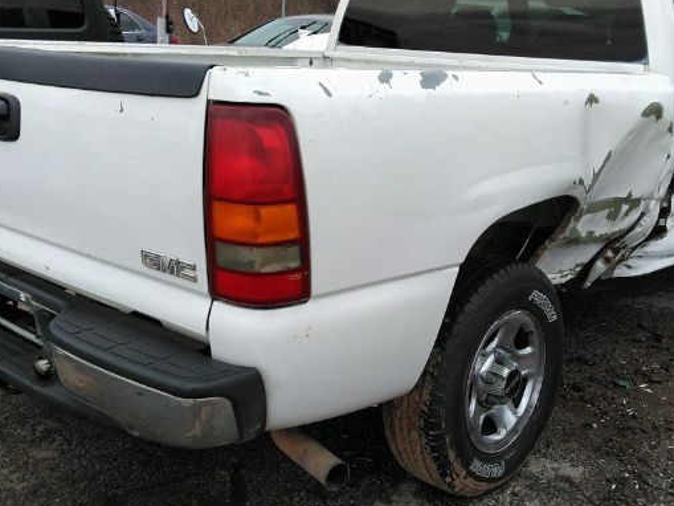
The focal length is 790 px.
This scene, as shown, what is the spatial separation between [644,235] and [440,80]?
168 cm

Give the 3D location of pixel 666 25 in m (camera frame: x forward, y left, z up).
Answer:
(3.16, -1.34, 0.92)

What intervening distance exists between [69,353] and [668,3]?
2682 millimetres

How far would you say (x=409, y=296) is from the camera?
2.12 m

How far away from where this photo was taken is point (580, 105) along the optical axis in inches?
99.5

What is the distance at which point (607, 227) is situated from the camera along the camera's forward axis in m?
3.02

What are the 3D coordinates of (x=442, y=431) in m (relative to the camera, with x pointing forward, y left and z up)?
(2.40, -0.33, -0.55)

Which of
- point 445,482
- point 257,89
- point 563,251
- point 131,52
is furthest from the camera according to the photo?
point 131,52

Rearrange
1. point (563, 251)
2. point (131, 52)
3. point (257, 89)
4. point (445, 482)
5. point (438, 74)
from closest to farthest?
point (257, 89) → point (438, 74) → point (445, 482) → point (563, 251) → point (131, 52)

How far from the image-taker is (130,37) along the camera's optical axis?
12732 mm

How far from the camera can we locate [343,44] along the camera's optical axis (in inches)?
166

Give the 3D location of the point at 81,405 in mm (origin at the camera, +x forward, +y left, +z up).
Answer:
(2124, 677, -406)

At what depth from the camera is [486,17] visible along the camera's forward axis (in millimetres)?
3637

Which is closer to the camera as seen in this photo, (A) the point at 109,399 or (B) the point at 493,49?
(A) the point at 109,399

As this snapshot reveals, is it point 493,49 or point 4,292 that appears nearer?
point 4,292

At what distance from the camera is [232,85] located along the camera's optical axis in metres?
1.78

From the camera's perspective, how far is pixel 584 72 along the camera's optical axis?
113 inches

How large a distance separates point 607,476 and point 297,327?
5.25 feet

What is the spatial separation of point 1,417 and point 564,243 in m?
2.32

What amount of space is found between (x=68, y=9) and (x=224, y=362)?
482cm

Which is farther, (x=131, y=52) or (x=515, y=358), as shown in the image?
(x=131, y=52)

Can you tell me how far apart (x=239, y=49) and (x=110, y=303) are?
240 cm

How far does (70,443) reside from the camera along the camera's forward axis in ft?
9.96
